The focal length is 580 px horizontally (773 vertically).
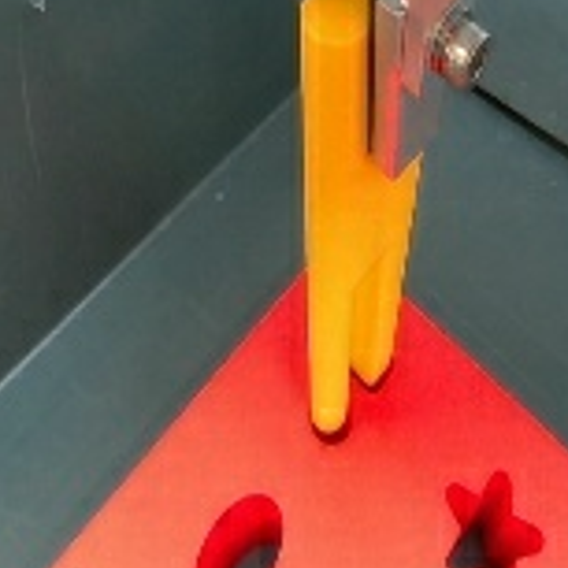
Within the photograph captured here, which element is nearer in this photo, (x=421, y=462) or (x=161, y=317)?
(x=421, y=462)

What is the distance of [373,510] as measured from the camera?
0.224 meters

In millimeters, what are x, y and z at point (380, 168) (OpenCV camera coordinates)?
(24, -21, 140)

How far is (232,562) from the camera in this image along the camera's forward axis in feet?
0.829

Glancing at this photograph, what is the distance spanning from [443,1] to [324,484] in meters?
0.159

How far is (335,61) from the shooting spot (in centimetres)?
12.1

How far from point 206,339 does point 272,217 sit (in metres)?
0.072

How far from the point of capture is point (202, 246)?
13.63 inches

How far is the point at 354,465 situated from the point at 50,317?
0.601 feet

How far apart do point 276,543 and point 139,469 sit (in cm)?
6.4

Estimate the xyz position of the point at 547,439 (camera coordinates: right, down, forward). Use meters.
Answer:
(0.107, 0.048, 0.230)

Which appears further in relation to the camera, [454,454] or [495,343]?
[495,343]

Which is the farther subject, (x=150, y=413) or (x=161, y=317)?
(x=161, y=317)

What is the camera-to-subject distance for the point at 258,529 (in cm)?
24.9

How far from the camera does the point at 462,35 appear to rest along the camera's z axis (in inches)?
4.23

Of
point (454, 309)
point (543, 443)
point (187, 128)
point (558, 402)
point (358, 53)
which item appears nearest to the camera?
point (358, 53)

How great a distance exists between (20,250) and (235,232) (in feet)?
0.375

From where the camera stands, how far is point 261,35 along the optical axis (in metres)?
0.364

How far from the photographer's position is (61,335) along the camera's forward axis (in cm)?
32.7

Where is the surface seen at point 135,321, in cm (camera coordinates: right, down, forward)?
(-8.0, 1.5, 32.7)

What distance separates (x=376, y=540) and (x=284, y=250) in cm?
15.4

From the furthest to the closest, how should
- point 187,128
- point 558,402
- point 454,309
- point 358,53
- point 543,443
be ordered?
1. point 187,128
2. point 454,309
3. point 558,402
4. point 543,443
5. point 358,53

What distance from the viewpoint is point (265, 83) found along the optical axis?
0.379 meters
